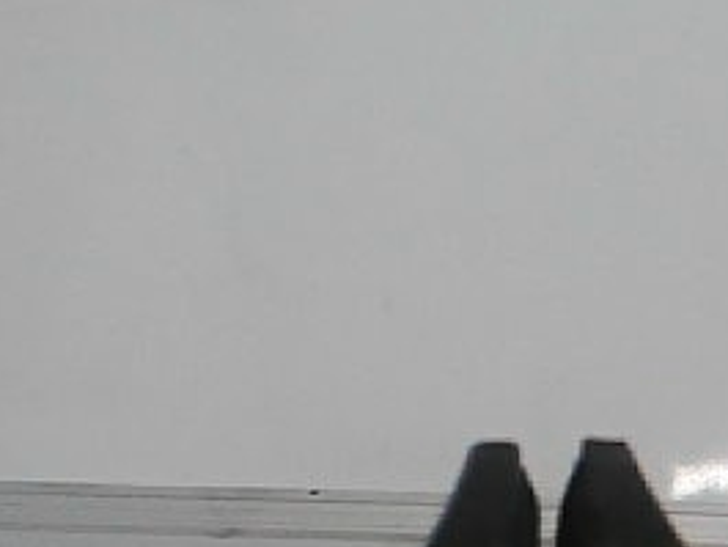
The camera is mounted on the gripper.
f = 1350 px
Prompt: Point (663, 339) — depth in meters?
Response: 0.327 m

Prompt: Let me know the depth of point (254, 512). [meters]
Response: 0.333 m

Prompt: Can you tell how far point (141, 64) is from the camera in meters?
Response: 0.364 m

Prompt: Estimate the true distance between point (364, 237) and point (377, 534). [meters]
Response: 0.072 m

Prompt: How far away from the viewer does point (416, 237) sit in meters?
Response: 0.342 m

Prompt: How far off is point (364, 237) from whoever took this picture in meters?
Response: 0.344 m

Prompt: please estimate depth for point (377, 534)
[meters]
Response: 0.328 m

